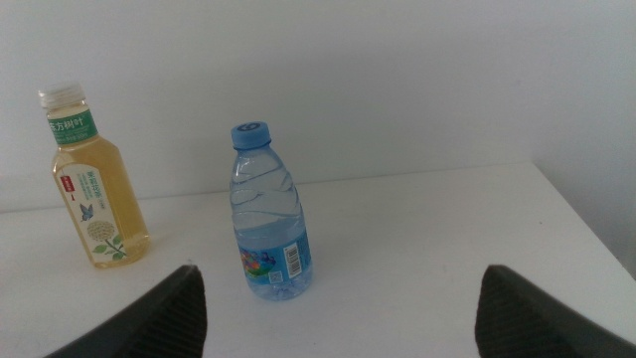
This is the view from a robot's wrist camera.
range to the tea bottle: 0.470 meters
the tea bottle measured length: 0.200 meters
